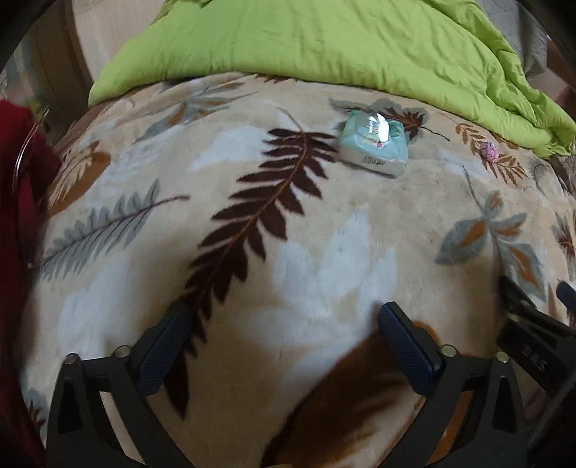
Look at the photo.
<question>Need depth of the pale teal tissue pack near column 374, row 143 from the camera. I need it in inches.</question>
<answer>I'd say 5.6 inches.</answer>
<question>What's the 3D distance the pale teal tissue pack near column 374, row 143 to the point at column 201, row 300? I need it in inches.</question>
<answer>It's about 6.0 inches.</answer>
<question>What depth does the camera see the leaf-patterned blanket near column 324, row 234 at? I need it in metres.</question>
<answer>About 0.130 metres from the camera.</answer>
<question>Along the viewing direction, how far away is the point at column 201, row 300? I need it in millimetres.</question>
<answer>The depth is 104 millimetres.</answer>
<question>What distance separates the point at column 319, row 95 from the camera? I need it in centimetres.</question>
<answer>That's 24.4 centimetres.</answer>
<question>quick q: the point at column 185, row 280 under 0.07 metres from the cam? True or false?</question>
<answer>False</answer>
